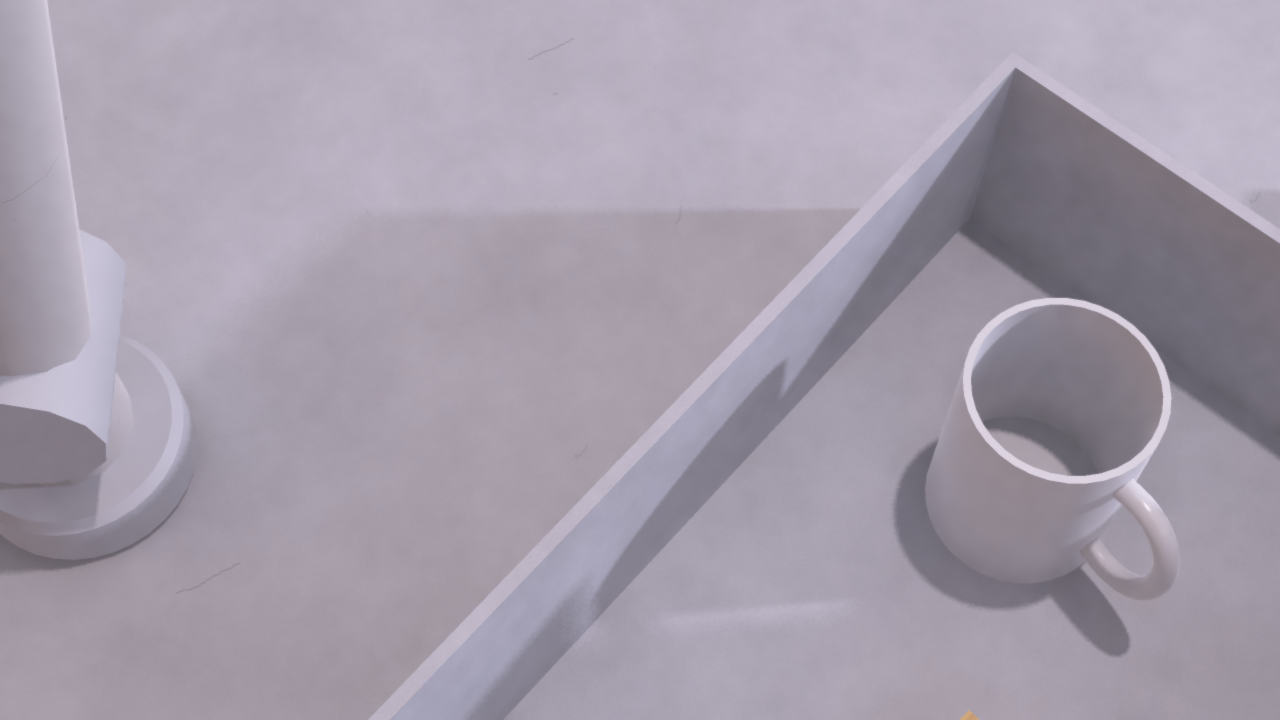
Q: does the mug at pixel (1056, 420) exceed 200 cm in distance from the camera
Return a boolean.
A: false
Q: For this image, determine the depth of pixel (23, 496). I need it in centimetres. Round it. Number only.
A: 77
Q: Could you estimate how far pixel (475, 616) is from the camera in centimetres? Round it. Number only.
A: 66
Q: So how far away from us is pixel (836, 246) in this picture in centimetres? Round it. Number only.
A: 72
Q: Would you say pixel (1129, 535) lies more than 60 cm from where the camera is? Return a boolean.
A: true
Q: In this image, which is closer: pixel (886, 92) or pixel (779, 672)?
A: pixel (779, 672)
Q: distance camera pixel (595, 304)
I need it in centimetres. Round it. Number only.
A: 85
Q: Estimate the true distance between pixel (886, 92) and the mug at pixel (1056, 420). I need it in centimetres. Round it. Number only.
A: 19
